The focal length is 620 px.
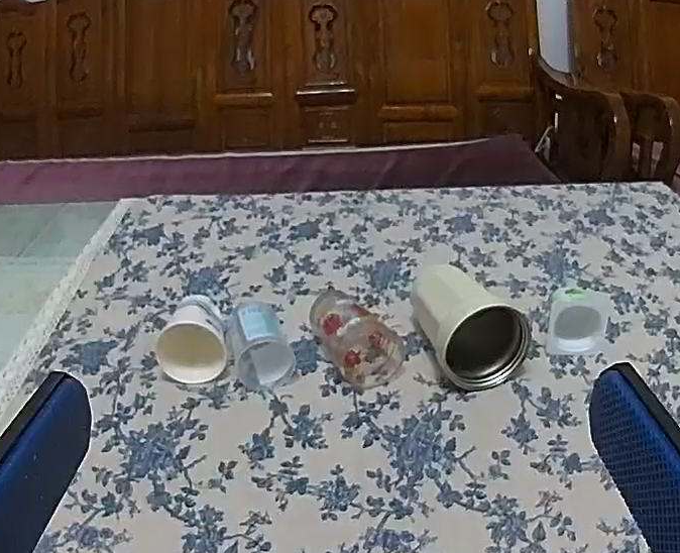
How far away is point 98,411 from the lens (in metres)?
0.567

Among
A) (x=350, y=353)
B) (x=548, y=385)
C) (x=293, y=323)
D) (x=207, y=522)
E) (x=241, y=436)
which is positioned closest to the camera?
(x=207, y=522)

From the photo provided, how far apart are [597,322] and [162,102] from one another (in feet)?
4.567

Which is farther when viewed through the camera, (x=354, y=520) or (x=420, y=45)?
(x=420, y=45)

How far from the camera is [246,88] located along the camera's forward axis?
64.07 inches

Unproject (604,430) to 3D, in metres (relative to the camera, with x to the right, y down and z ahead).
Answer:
(0.051, 0.031, 0.110)

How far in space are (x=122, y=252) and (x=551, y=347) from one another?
597 mm

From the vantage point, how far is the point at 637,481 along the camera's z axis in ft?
0.315

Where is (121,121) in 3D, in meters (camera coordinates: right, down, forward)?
(-0.628, -0.432, 1.656)

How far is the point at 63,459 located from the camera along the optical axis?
10.5 cm

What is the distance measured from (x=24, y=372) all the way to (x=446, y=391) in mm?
443

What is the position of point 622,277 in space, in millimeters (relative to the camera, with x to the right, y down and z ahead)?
(372, 8, 758)

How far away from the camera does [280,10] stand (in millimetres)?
1569

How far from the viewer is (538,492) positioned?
1.536ft

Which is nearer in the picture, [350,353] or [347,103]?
[350,353]

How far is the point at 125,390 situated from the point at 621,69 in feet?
5.278

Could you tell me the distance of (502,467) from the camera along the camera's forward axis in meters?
0.497

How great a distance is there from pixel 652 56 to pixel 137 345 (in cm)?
163.1

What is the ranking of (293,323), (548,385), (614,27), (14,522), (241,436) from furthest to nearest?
(614,27) → (293,323) → (548,385) → (241,436) → (14,522)

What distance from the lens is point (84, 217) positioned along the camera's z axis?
3.256 feet

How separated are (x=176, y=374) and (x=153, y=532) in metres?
0.193

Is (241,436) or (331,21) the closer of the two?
(241,436)

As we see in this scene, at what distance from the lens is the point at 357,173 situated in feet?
4.736
